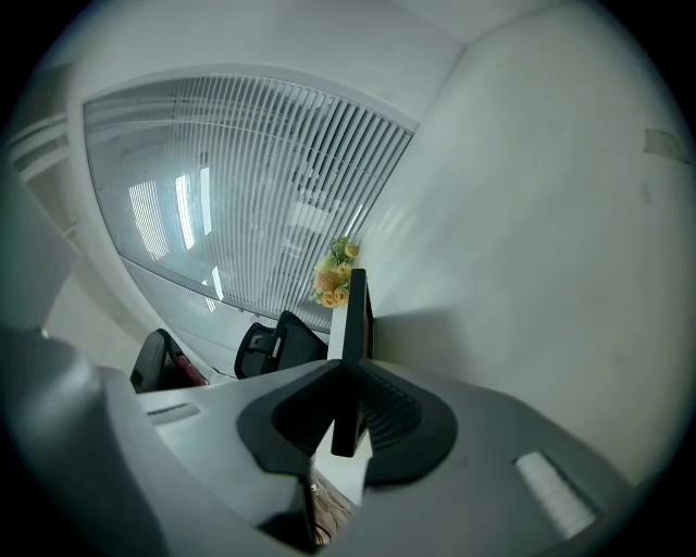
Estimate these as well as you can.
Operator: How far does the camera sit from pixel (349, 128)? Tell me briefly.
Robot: That's 36.6 cm.
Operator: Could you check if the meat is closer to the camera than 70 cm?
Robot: I don't see any meat in this image.
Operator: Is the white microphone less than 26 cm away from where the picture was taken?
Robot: This photo doesn't show any white microphone.
